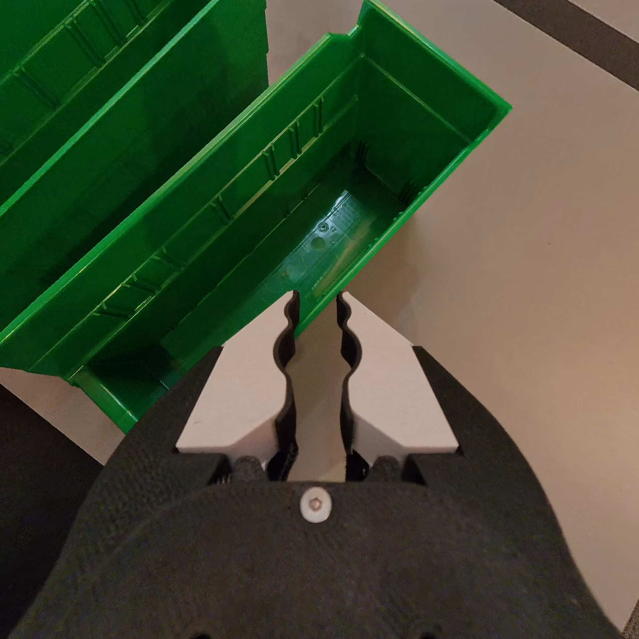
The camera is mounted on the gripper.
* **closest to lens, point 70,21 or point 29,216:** Point 29,216.
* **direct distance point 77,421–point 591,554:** 16.8 in.
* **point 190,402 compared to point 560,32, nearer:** Point 190,402.
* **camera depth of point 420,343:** 9.1 in.
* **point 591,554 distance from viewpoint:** 8.4 in.
